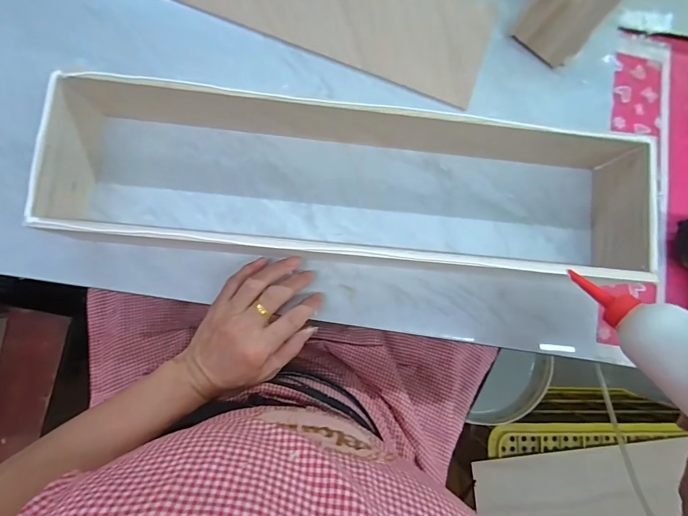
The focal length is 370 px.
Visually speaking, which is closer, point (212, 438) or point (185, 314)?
point (212, 438)

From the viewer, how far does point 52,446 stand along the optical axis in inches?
11.54

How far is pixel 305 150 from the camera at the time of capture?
16.41 inches

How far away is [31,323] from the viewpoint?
59.3cm

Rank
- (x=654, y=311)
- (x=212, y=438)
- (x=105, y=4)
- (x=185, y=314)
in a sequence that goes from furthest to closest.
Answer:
(x=185, y=314) → (x=105, y=4) → (x=654, y=311) → (x=212, y=438)

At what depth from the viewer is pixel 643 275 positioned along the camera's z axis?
0.34 m

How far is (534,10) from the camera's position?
41.5 cm

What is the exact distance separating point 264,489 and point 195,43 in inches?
17.28

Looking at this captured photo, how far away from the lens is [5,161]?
0.38 m

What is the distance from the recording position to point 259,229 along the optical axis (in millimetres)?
397

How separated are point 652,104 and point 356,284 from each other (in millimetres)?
447

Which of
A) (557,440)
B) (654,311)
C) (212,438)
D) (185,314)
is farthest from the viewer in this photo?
(557,440)

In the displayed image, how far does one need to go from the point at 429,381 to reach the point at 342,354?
11.5cm

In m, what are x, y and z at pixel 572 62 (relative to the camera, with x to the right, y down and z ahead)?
(0.271, -0.232, 0.440)

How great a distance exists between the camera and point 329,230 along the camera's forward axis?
0.40 meters

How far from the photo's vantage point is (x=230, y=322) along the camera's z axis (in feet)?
1.11

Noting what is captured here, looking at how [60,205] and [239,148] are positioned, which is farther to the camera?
[239,148]

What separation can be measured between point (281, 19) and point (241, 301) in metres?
0.32

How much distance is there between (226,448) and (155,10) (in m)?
0.45

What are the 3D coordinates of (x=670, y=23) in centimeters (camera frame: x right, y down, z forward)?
(42.3, -30.4, 48.0)

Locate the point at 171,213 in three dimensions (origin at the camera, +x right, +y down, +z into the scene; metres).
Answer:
(-0.185, -0.048, 0.398)

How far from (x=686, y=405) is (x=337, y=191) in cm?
33.5

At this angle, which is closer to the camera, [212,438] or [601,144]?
[212,438]
